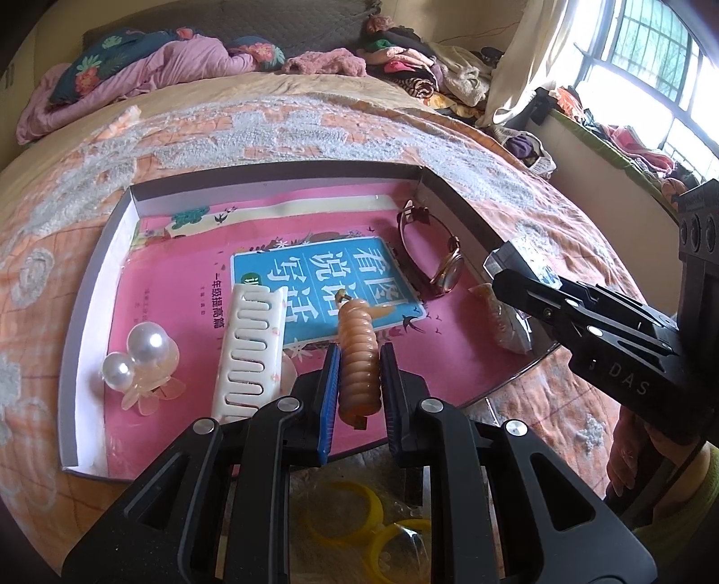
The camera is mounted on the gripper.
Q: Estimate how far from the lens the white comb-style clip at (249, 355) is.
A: 10.4cm.
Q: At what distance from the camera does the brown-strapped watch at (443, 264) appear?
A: 18.5cm.
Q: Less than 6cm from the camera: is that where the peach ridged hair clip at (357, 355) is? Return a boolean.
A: False
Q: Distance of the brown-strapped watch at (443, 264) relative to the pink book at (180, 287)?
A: 18.0cm.
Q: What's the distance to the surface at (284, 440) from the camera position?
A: 6.3cm.
